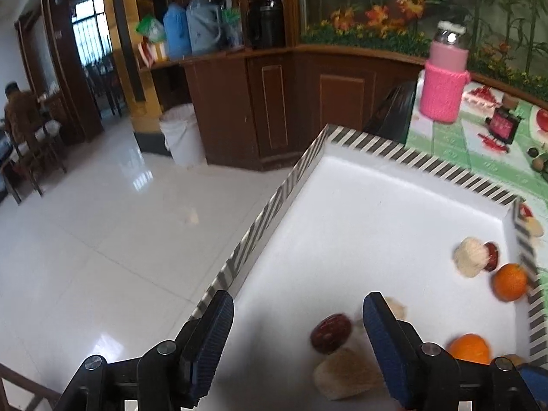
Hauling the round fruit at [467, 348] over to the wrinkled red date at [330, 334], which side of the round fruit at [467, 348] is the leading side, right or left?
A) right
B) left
B
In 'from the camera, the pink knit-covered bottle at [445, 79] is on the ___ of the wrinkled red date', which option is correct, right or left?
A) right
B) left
A
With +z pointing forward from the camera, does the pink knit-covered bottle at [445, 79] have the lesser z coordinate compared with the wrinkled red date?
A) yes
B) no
B
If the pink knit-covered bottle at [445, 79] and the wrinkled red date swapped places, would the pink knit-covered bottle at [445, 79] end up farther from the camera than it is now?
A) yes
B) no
B
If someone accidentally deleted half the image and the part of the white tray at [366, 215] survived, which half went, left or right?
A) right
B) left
B
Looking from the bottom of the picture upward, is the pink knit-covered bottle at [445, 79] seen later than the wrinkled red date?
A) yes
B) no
A
